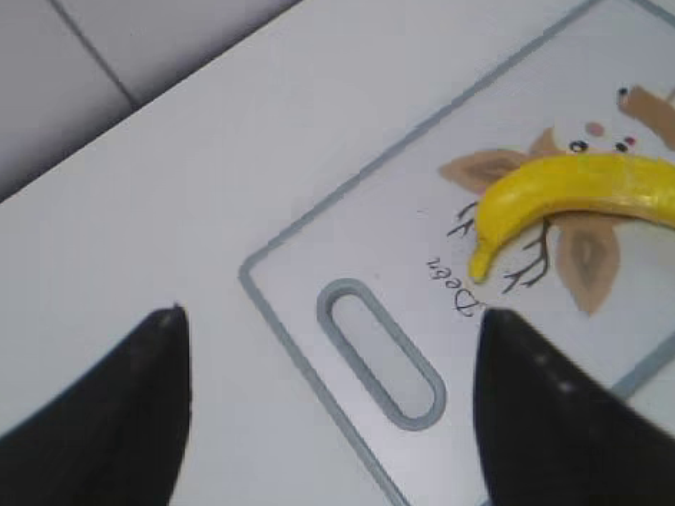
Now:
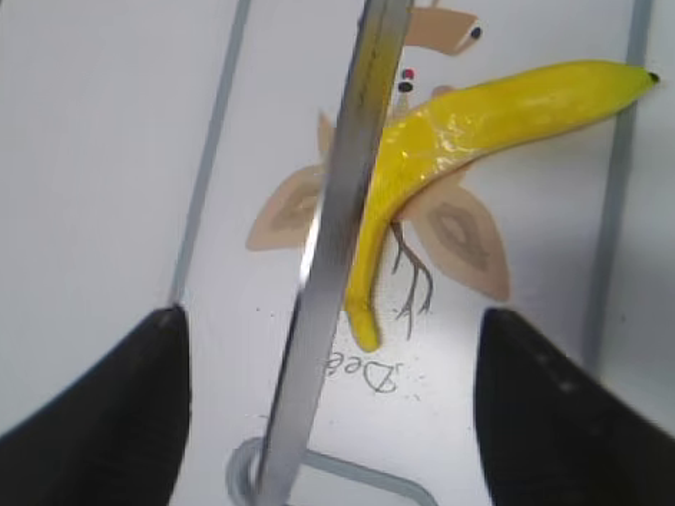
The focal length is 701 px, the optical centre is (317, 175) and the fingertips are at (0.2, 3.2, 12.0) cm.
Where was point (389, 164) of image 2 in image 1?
[574, 175]
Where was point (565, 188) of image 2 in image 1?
out of view
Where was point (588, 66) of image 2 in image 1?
out of view
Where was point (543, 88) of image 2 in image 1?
out of view
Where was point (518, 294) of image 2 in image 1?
[600, 317]
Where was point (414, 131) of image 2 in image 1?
[609, 166]
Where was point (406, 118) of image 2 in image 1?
[609, 156]
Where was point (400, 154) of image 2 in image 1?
[587, 174]
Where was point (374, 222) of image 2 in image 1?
[535, 205]
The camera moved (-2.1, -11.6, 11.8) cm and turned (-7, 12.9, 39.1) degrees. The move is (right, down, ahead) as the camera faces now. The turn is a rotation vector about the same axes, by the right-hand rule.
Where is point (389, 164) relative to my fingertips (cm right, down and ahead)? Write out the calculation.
In image 1: (574, 175)
Lens distortion: small
With the camera's turn undone = (574, 175) rotated by (7, -12.9, -39.1) degrees = (338, -10)
Parallax in y = -10 - 164 = -174 px
Pixels from centre = -10 - 175 = -185 px
Depth = (focal length * move down - pixels from centre * move ahead) / parallax = (701 * (-11.6) - (-185) * 11.8) / (-174) = (-8131.6 - (-2183)) / (-174) = -5948.6 / (-174) = 34.2 cm
Right of the camera = (x - centre x) * depth / focal length = (389 - 317) * 34.2 / 701 = 3.5 cm
Down from the camera = (y - centre y) * depth / focal length = (164 - 175) * 34.2 / 701 = -0.5 cm
From the fingertips = (right, down, depth) - fingertips = (3.5, -0.5, 34.2) - (0.2, 3.2, 12.0) = (3.3, -3.7, 22.2) cm
Between the fingers? no
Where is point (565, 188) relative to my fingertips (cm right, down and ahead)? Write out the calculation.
In image 1: out of view, so can't triangulate
Depth by eye ≈ 34.4 cm
Right of the camera = (x - centre x) * depth / focal length = (565 - 317) * 34.4 / 701 = 12.2 cm
Down from the camera = (y - centre y) * depth / focal length = (188 - 175) * 34.4 / 701 = 0.6 cm
From the fingertips = (right, down, depth) - fingertips = (12.2, 0.6, 34.4) - (0.2, 3.2, 12.0) = (12.0, -2.6, 22.4) cm
Between the fingers? no
